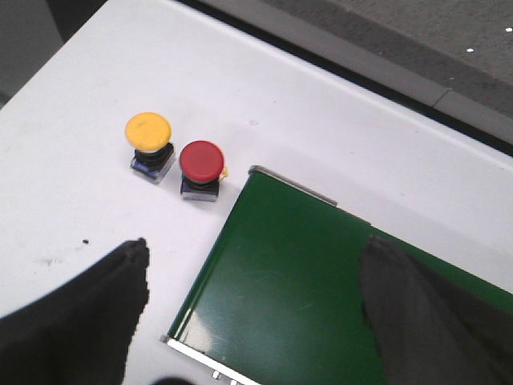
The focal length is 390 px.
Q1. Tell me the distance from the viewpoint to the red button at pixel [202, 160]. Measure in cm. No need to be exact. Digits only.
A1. 33

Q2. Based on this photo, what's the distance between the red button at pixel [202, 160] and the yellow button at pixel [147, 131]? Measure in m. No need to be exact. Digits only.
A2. 0.05

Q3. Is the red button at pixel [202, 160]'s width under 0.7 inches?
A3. Nope

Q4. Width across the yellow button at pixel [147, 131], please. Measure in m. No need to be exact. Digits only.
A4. 0.04

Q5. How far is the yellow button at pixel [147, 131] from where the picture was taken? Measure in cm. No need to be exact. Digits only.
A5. 33

